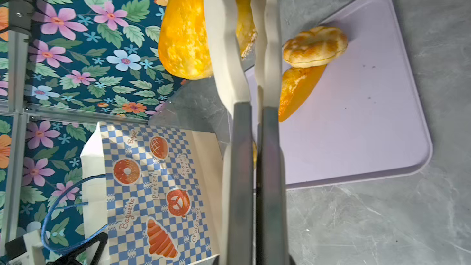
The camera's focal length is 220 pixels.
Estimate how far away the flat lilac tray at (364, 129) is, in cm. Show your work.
Physical size ≈ 27.9 cm
Opposite edges: (339, 9), (361, 180)
Size in the image = sqrt((361 - 339)^2 + (180 - 9)^2) = 172 px
Depth = focal length * physical size / size in the image = 220 * 27.9 / 172 = 35.7 cm
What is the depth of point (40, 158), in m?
0.719
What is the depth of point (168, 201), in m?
0.413
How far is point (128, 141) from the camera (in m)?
0.417
